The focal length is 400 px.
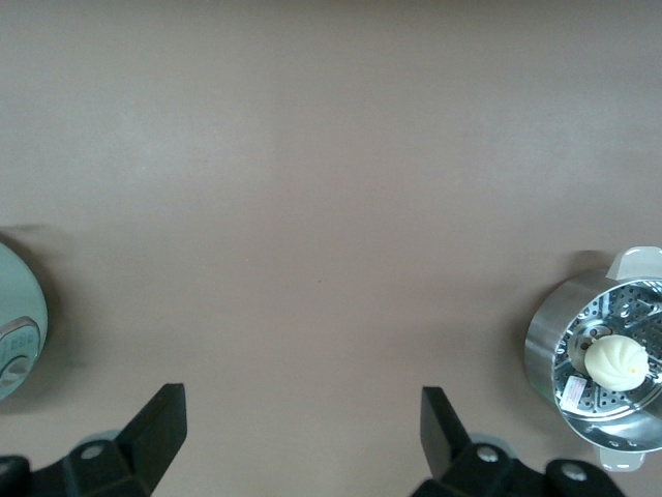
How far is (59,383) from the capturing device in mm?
588

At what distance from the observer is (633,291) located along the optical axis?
1.887 feet

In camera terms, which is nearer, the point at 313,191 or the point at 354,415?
the point at 313,191

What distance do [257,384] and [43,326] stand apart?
0.302 meters

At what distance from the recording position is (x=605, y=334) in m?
0.589

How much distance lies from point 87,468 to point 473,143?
557 millimetres

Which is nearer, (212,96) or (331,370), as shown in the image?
(212,96)

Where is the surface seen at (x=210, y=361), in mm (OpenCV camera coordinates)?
(-181, 164, 588)

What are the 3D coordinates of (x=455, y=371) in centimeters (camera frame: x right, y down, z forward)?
(18.3, 18.1, 59.8)

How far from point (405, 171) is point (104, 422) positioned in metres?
0.580

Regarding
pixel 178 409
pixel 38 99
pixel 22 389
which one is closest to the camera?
pixel 178 409

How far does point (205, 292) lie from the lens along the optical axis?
22.53 inches

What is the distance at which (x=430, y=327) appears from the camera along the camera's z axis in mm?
587

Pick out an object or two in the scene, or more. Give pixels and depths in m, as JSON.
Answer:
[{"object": "steamer", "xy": [605, 373], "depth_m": 0.558}]

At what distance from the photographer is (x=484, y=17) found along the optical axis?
1.734 feet

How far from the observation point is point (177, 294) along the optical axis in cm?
57.2

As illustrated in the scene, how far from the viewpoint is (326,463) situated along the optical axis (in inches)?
24.18

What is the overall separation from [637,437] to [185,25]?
2.764ft
